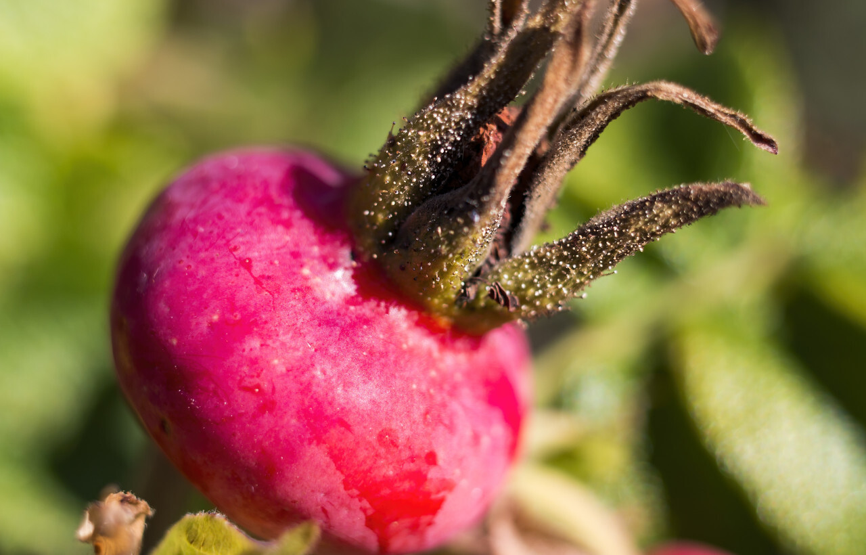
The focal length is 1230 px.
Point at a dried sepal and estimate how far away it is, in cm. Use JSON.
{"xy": [596, 250], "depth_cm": 6.3}
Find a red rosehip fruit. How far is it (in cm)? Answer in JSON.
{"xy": [306, 363], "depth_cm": 6.1}
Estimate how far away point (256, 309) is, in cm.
6.1
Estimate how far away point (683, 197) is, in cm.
6.2
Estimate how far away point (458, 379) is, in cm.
6.6
